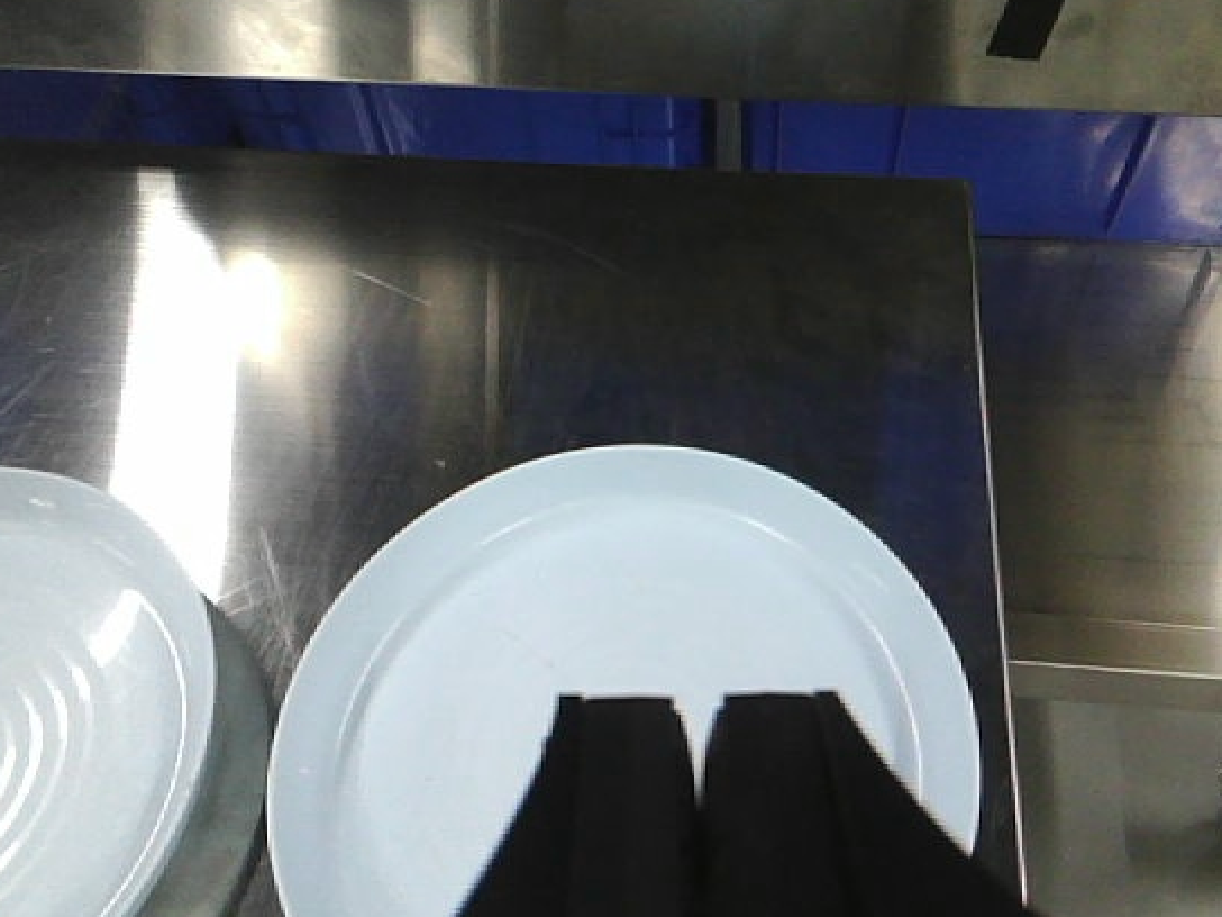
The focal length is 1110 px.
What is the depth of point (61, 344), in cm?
39.7
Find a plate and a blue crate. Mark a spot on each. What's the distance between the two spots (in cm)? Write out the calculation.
Plate: at (616, 572), depth ≈ 33.9 cm
Blue crate: at (1050, 174), depth ≈ 96.2 cm
Offset across the image ≈ 43.7 cm
Depth offset = 96.2 − 33.9 = 62.3 cm
Total distance = √(offset across the image² + depth offset²) = √(43.7² + 62.3²) = 76.1 cm
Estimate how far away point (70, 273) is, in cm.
41.6
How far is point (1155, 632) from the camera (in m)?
0.78
